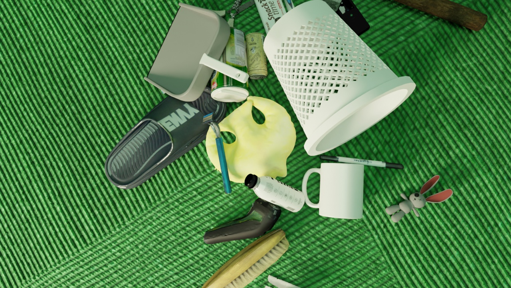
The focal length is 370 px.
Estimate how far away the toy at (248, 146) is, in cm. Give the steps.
Edges: (205, 139), (296, 139)
True size parallel to the image plane: about 16.4 cm
Size in the image = 296 - 205 = 91 px
Distance from the camera = focal length * true size / size in the image = 370 * 16.4 / 91 = 66.7 cm
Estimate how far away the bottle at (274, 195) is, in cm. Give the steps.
Edges: (245, 178), (303, 204)
True size parallel to the image plane: about 11.2 cm
Size in the image = sqrt((303 - 245)^2 + (204 - 178)^2) = 64 px
Distance from the camera = focal length * true size / size in the image = 370 * 11.2 / 64 = 64.8 cm
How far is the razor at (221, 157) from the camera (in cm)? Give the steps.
Edges: (207, 114), (231, 191)
True size parallel to the image plane: about 14.2 cm
Size in the image = sqrt((231 - 207)^2 + (191 - 114)^2) = 81 px
Distance from the camera = focal length * true size / size in the image = 370 * 14.2 / 81 = 64.9 cm
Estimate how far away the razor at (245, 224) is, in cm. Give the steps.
Edges: (208, 244), (272, 203)
True size parallel to the image plane: about 13.7 cm
Size in the image = sqrt((272 - 208)^2 + (244 - 203)^2) = 76 px
Distance from the camera = focal length * true size / size in the image = 370 * 13.7 / 76 = 66.7 cm
